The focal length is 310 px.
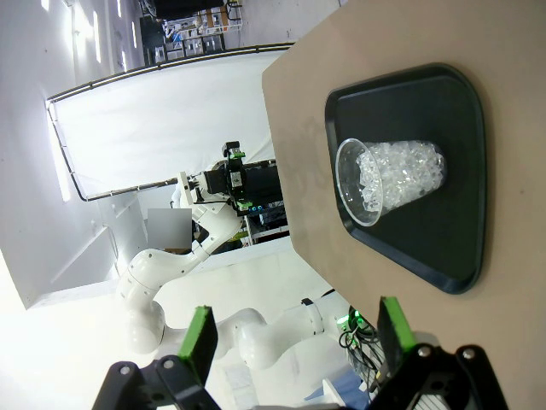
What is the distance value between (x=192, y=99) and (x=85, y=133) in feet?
3.12

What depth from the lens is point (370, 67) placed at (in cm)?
38.6

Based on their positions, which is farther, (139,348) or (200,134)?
(200,134)

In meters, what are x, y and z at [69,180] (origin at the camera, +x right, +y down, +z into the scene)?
(-2.214, -0.363, 2.795)

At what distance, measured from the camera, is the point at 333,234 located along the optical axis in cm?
66.8

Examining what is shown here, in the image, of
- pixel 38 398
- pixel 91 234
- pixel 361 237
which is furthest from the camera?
pixel 91 234

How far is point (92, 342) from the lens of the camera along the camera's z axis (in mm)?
1718

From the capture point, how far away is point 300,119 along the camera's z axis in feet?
2.27

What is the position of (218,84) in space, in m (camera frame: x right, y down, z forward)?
(-0.419, -0.998, 2.181)

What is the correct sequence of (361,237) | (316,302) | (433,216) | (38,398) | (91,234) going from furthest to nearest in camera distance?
(91,234) > (38,398) > (316,302) > (361,237) > (433,216)

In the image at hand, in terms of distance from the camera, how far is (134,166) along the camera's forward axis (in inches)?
88.92

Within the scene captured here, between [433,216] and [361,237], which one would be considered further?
[361,237]

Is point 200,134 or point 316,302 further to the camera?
point 200,134

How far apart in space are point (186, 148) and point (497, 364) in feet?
7.67

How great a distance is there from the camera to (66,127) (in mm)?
2095

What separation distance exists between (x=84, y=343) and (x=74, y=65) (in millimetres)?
3363

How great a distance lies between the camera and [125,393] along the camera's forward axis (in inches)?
3.27

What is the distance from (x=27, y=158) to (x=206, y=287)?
6.520 feet

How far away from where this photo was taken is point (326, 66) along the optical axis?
0.51 m

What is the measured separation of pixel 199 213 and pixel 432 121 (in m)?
0.57

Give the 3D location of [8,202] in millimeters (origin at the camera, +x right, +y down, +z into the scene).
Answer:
(-2018, -92, 1695)

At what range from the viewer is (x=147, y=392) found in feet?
0.30

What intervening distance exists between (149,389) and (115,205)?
15.498 ft
